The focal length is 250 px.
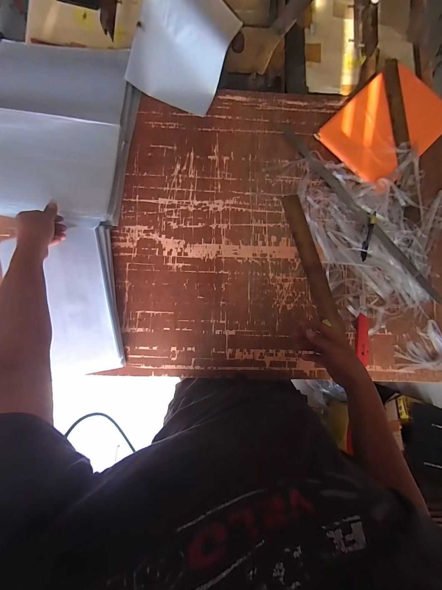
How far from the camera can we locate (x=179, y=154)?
67.9 centimetres

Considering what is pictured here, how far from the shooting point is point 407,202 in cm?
67.0

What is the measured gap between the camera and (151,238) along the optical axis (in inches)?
25.54

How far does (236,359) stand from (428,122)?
2.675ft

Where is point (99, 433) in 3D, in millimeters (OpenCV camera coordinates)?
(-255, 292, 527)

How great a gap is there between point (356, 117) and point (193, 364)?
2.617 feet

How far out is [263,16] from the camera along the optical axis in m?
0.75

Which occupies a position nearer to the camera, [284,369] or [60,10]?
[284,369]

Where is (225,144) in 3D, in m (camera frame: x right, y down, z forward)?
(0.013, -0.413, 0.686)

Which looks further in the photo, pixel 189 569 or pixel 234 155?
pixel 234 155

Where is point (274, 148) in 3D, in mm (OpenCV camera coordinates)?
(147, -403, 689)

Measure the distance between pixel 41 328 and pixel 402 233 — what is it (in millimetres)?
828

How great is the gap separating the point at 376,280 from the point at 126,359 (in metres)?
0.66

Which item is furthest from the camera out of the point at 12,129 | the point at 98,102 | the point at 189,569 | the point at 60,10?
the point at 60,10

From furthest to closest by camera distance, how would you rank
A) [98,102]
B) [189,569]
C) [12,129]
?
[98,102], [12,129], [189,569]

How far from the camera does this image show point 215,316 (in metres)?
0.64

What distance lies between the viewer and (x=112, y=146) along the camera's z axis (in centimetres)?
62.2

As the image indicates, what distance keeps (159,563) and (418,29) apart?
133.4 cm

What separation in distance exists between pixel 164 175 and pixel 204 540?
71.0cm

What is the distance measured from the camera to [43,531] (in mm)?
168

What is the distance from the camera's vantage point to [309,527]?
0.622 ft

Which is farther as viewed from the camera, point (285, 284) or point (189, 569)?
point (285, 284)

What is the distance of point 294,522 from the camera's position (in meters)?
0.19
